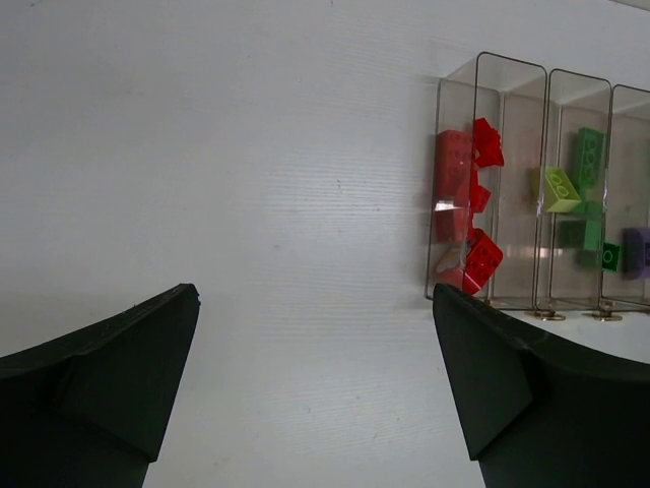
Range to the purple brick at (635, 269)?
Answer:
0.467 metres.
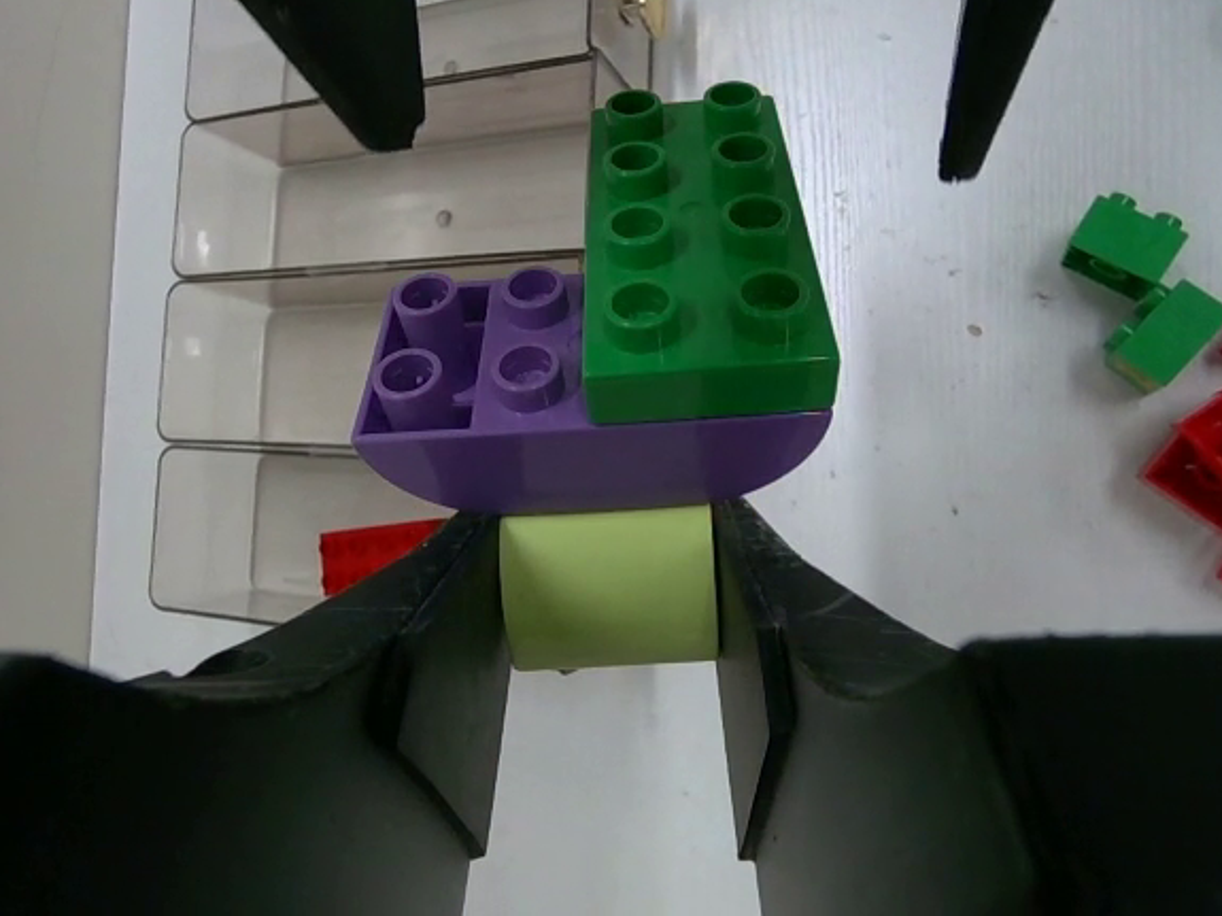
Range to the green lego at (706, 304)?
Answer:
0.107 metres.
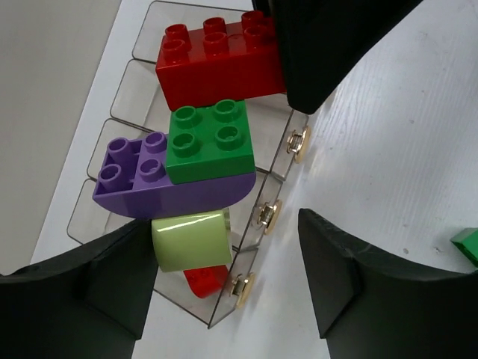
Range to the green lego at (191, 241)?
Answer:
0.120 metres.
